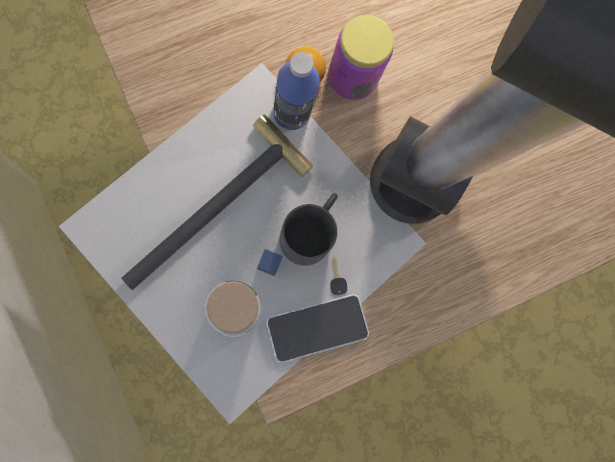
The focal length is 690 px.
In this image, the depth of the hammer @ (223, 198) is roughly 102.6 cm.
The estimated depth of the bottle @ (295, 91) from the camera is 93.7 cm.
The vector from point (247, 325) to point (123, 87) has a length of 43.4 cm.
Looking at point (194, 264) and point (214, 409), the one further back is point (214, 409).
